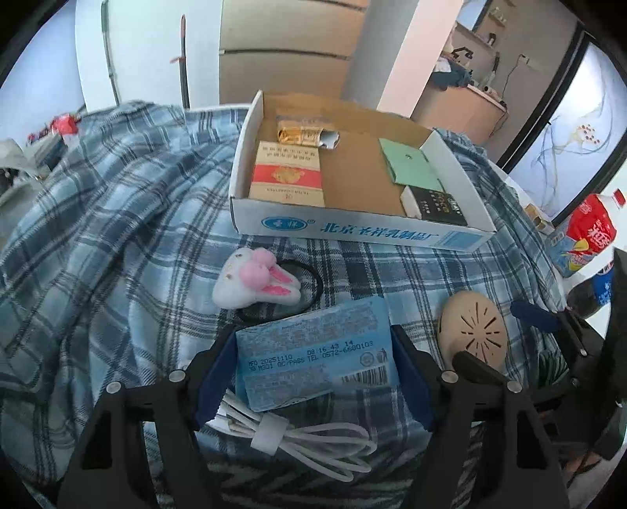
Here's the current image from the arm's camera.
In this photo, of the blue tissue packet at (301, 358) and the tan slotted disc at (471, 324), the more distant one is the tan slotted disc.
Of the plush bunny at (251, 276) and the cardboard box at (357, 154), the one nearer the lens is the plush bunny.
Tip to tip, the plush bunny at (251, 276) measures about 45 mm.
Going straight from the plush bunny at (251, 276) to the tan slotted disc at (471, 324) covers 170 mm.
